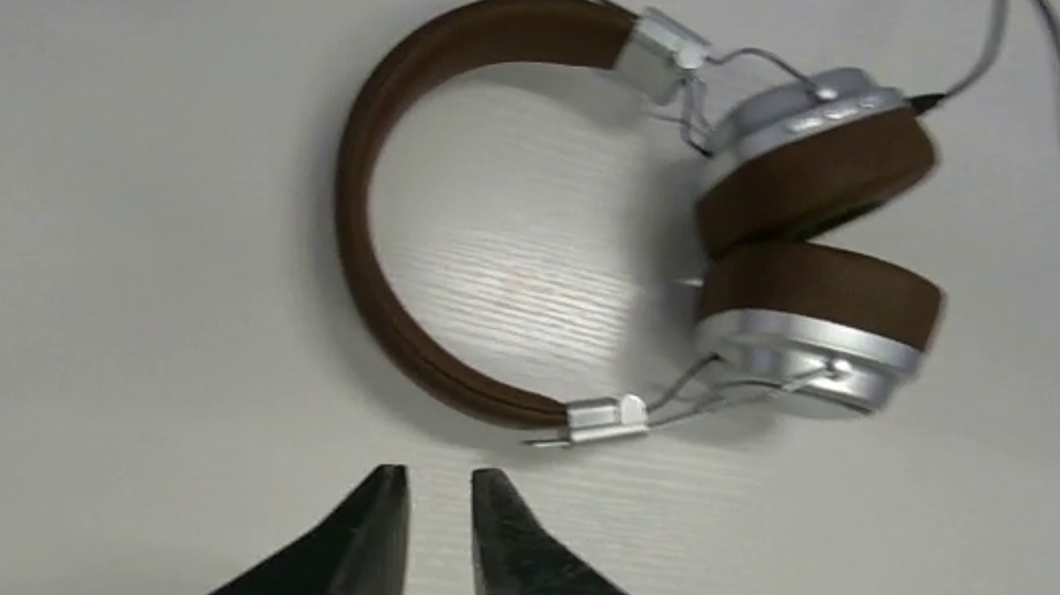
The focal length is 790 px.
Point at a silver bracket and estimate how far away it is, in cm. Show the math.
Location: (664, 53)
Edge pixels: (636, 87), (682, 26)
Size in the image = sqrt((682 - 636)**2 + (87 - 26)**2) = 76 px
Physical size ~ 2.7 cm
Distance from the camera = focal length * physical size / size in the image = 790 * 2.7 / 76 = 28.1 cm
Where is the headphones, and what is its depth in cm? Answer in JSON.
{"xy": [815, 328], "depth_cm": 24.4}
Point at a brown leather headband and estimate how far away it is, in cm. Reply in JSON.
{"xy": [534, 27], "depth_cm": 27.2}
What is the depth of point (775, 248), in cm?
25.1
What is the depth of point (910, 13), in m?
0.334
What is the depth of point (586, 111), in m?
0.303
